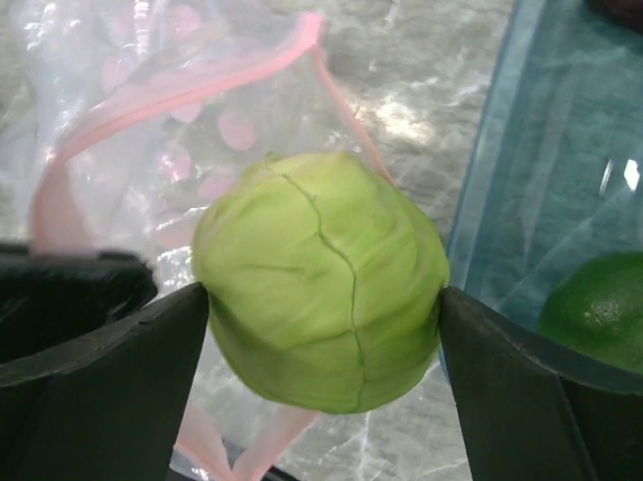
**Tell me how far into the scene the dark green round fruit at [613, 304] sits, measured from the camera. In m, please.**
0.213 meters

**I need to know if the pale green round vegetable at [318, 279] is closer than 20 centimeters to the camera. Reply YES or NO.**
YES

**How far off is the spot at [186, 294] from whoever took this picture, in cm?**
13.5 centimeters

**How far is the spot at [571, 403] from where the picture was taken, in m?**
0.063 meters

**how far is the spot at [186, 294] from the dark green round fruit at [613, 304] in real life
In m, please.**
0.203 meters

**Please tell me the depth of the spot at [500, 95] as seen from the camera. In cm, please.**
21.4 centimeters

